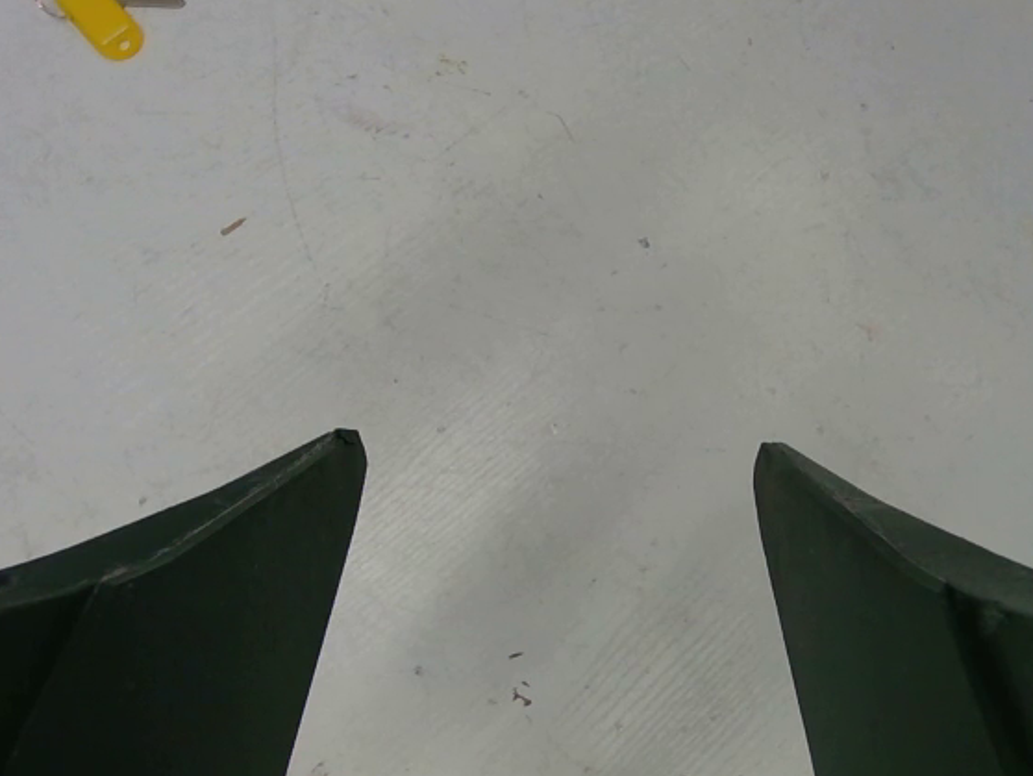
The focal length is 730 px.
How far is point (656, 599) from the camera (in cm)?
29.9
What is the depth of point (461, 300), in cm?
32.2
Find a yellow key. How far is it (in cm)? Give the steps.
Pixel: (87, 2)
Edge pixels: (82, 31), (117, 0)
Apparent span = sqrt((117 - 82)^2 + (31 - 0)^2) = 47 px
True span: about 2.2 cm
Depth = focal length * true span / apparent span = 730 * 2.2 / 47 = 34.2 cm
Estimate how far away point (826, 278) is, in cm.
33.2
